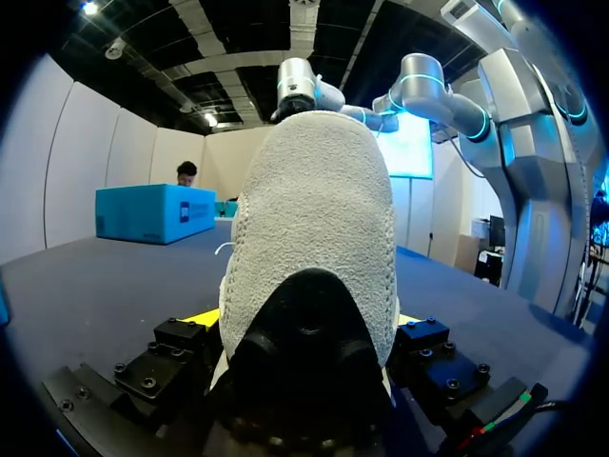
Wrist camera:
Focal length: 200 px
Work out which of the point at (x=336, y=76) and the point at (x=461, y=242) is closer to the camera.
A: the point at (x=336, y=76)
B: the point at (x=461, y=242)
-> B
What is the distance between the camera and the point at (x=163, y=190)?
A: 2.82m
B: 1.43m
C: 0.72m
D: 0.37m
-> D
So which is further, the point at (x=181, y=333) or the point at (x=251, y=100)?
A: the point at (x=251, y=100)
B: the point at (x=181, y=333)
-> A
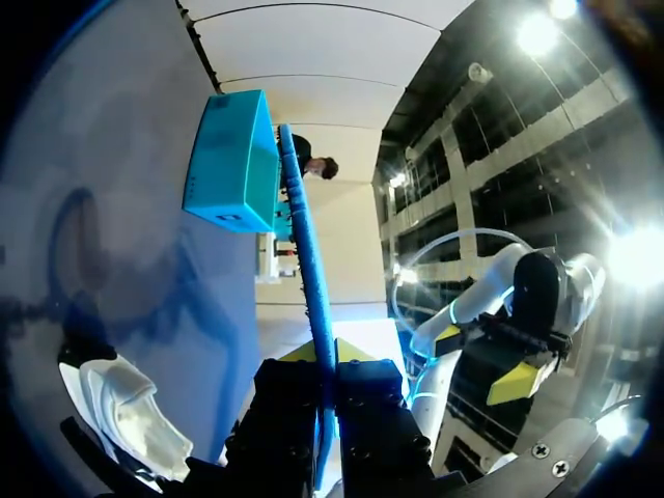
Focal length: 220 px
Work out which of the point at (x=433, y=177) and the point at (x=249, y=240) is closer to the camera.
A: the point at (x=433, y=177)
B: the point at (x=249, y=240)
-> B
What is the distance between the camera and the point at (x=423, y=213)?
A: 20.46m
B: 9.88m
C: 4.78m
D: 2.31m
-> C
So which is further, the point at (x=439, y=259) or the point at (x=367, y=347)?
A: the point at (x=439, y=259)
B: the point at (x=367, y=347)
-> A
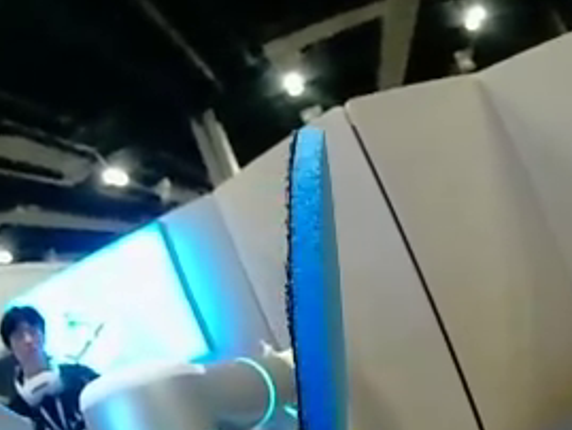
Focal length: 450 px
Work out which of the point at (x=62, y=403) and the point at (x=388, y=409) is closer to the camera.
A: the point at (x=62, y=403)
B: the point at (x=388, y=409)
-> A
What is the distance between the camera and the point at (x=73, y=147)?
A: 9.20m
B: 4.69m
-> B
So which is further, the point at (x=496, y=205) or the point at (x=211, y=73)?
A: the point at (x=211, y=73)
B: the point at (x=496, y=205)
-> A
